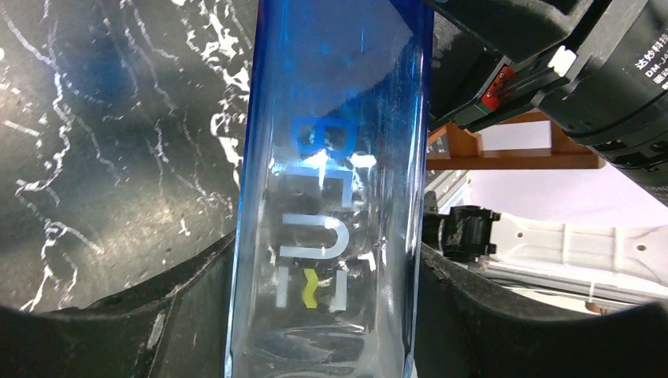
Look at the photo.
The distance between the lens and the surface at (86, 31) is 23.3 centimeters.
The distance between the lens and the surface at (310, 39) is 11.6 centimeters.
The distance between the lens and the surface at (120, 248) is 25.4 centimeters.
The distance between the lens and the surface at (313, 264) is 10.9 centimeters.
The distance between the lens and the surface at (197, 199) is 29.9 centimeters.
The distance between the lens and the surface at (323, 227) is 11.1 centimeters.
